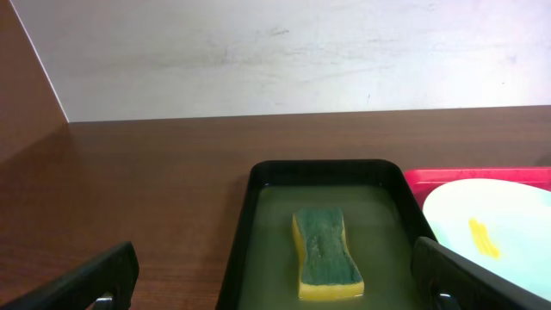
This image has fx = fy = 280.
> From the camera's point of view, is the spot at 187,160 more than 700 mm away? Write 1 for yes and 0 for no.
0
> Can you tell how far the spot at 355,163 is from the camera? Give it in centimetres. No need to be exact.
That's 37 cm.
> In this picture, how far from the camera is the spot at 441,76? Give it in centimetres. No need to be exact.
Depth: 57 cm.
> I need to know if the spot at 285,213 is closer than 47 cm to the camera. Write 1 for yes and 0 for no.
1
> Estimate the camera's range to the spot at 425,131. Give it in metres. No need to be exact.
About 0.52 m from the camera.
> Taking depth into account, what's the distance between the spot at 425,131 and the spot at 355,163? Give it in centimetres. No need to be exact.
Estimated: 24 cm.
